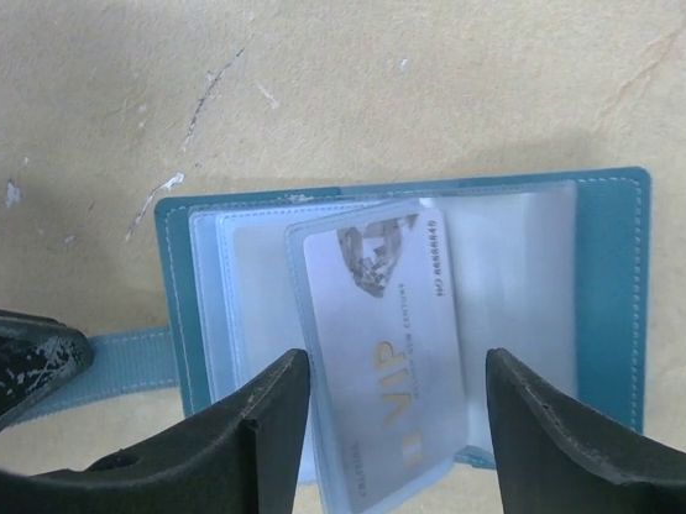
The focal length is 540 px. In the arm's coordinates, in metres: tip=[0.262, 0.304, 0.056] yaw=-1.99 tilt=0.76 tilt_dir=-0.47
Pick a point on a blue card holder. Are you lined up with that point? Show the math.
Blue card holder: at (220, 318)
Where the gripper would land if it went straight down: (396, 353)
Error right in the picture: about -0.056 m
Error up in the picture: about 0.008 m
Picture right, in the arm's axes = (cos(yaw), sin(yaw)) = (cos(-1.99), sin(-1.99)) = (-0.407, -0.913)
Picture up, in the arm's axes = (-sin(yaw), cos(yaw)) = (0.913, -0.407)
Move = error right * picture right + error up * picture up = -0.056 * (-0.407, -0.913) + 0.008 * (0.913, -0.407) = (0.030, 0.048) m
Target = tip + move = (0.262, 0.304) + (0.030, 0.048) = (0.292, 0.352) m
Distance to move = sqrt(0.030^2 + 0.048^2) = 0.057 m
Lined up (within 0.02 m)? 0.057 >= 0.02, so no
